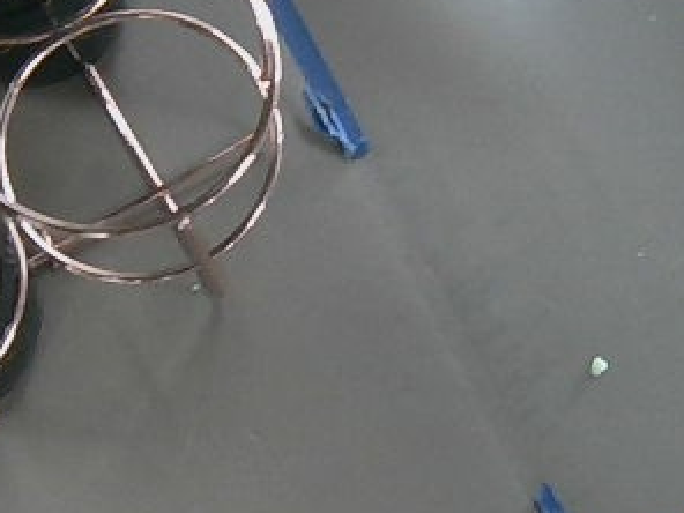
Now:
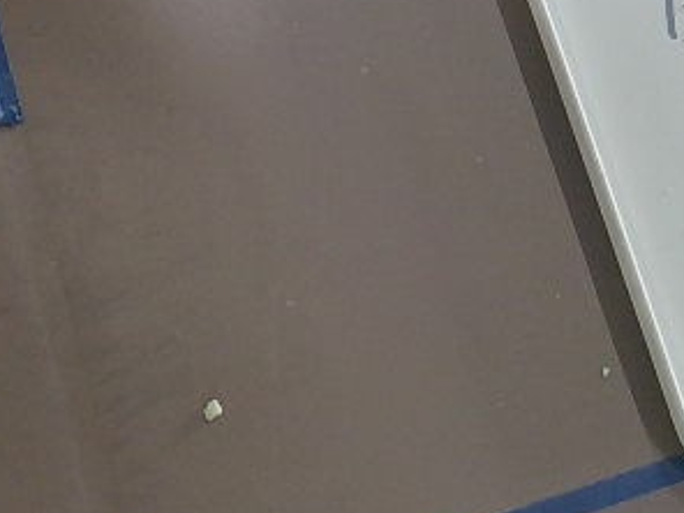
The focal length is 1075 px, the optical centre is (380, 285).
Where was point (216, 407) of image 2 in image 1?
[600, 363]
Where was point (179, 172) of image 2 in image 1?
[512, 160]
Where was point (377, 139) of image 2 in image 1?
[681, 83]
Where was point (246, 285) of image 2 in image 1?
[597, 248]
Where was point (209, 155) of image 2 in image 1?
[535, 138]
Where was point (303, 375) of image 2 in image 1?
[670, 318]
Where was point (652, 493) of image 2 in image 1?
out of view
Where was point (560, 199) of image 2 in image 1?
out of view
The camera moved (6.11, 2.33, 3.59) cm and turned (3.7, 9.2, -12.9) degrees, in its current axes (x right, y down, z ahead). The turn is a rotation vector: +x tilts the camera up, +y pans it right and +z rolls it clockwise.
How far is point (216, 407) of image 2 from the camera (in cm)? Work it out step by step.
In image 1: (600, 363)
Lens distortion: small
Without the rotation = (600, 363) rotated by (-3.7, -9.2, 12.9) degrees = (396, 458)
Disparity in x = 396 - 216 = 180 px
Pixels from centre = 396 - 380 = 16 px
Depth = (focal length × move right - pixels from centre × move ahead) / disparity = (1075 × 6.11 - 16 × 3.59) / 180 = (6568.25 - 57.44) / 180 = 6510.81 / 180 = 36.2 cm
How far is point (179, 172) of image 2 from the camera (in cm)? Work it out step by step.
In image 1: (512, 160)
Lens distortion: small
Without the rotation = (512, 160) rotated by (-3.7, -9.2, 12.9) degrees = (356, 243)
Disparity in x = 356 - 179 = 177 px
Pixels from centre = 356 - 380 = -24 px
Depth = (focal length × move right - pixels from centre × move ahead) / disparity = (1075 × 6.11 - (-24) × 3.59) / 177 = (6568.25 - (-86.16)) / 177 = 6654.41 / 177 = 37.6 cm
